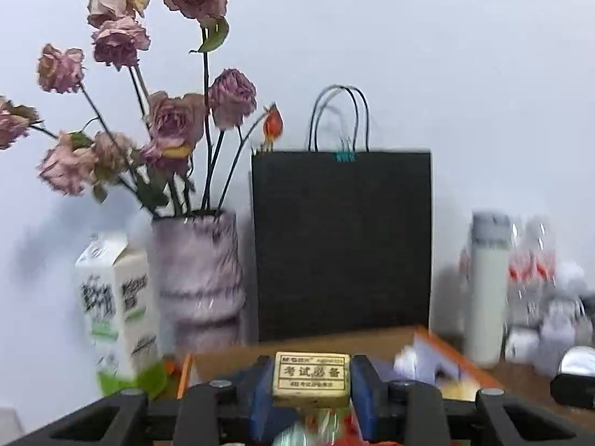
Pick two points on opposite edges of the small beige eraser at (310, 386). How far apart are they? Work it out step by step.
Actual size ≈ 1.8 cm
Edges: (310, 407), (312, 353)
Size in the image = sqrt((312 - 310)^2 + (407 - 353)^2) = 54 px
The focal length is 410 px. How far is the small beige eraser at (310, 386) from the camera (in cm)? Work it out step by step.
Depth = focal length * actual size / size in the image = 410 * 1.8 / 54 = 13.7 cm
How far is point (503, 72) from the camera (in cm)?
62.3
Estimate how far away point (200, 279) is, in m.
0.526
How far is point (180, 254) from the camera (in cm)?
51.7
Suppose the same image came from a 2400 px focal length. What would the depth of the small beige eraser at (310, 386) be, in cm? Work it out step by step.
Depth = focal length * actual size / size in the image = 2400 * 1.8 / 54 = 80.0 cm
